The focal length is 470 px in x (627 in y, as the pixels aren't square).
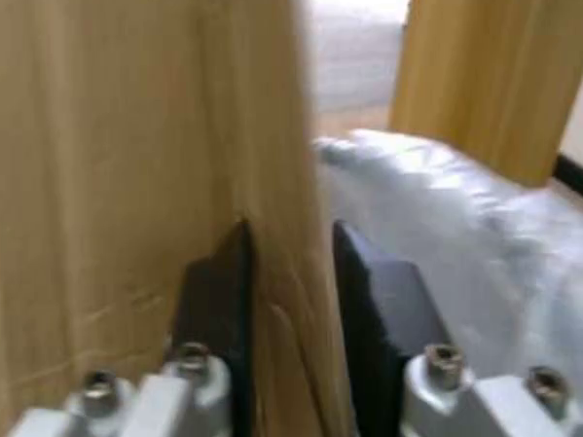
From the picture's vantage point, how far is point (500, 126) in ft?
2.617

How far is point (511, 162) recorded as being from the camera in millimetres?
847

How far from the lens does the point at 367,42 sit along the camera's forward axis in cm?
191.8

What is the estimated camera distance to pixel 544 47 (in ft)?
2.557

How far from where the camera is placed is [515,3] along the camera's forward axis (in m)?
0.714

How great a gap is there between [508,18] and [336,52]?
1114 millimetres

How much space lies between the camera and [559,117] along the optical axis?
862 millimetres

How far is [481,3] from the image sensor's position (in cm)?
68.3

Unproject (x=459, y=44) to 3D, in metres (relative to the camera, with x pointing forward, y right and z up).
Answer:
(0.693, 0.233, 0.181)

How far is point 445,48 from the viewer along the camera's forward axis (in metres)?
0.682

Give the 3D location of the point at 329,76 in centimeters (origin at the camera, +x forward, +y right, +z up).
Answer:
(160.4, 12.1, 34.9)

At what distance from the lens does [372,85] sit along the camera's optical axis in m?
1.582

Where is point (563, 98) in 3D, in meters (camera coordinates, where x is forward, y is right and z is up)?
(0.849, 0.460, 0.151)
